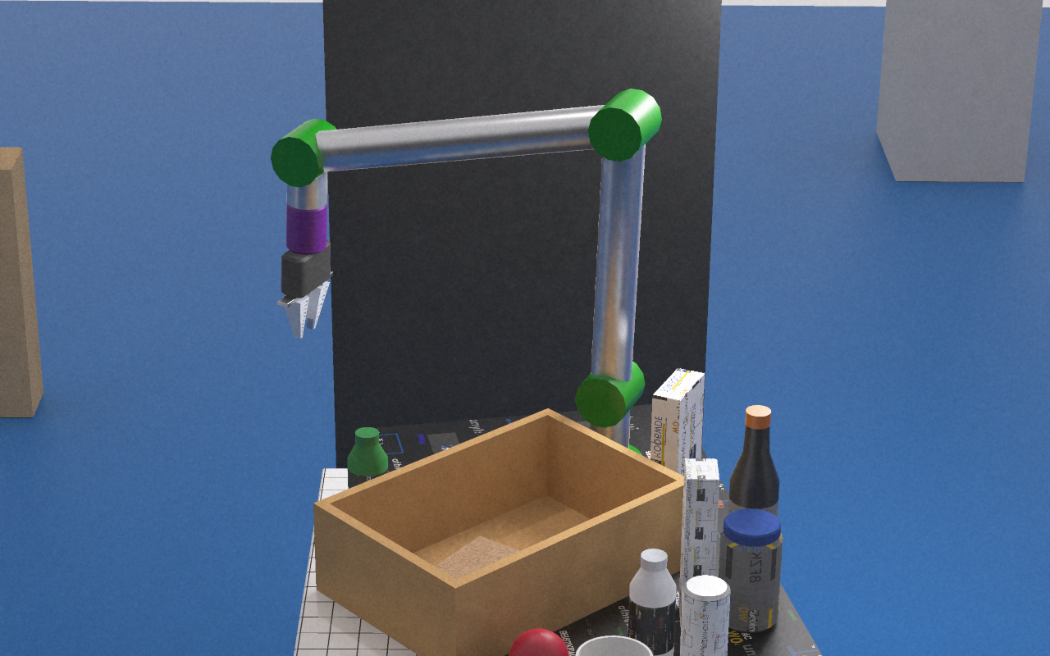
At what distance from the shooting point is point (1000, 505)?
4.501 meters

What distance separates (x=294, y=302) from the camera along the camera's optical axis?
3163mm

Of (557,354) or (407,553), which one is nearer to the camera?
(407,553)

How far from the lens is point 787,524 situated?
442.9 cm

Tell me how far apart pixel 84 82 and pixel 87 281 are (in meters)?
1.407

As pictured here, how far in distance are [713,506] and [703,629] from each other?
168mm

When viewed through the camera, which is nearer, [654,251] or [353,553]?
[353,553]

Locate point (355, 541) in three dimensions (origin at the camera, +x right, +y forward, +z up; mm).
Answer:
(-198, 2780, -250)

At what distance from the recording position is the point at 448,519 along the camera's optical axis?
2.976 m

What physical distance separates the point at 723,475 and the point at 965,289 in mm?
1089

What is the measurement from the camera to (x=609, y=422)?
305.9 centimetres

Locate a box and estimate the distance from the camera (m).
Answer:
(699, 521), 2.745 m

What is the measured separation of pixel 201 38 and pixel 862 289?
250.4 cm

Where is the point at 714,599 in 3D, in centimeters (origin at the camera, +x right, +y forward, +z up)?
(20.9, 261.5, -30.0)

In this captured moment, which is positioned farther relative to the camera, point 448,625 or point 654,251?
point 654,251

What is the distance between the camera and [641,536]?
2850 millimetres

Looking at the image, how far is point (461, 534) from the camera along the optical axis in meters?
2.995

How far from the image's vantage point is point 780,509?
14.698ft
